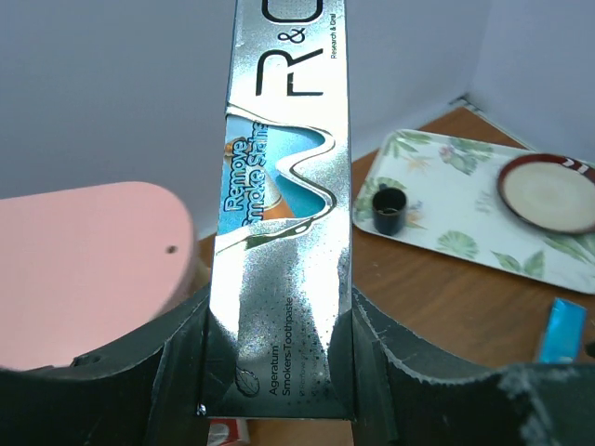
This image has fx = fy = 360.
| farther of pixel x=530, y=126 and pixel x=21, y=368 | pixel x=530, y=126 |
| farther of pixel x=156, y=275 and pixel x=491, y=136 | pixel x=491, y=136 |
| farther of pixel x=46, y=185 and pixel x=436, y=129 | pixel x=436, y=129 |
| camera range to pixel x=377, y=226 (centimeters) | 67.7 |
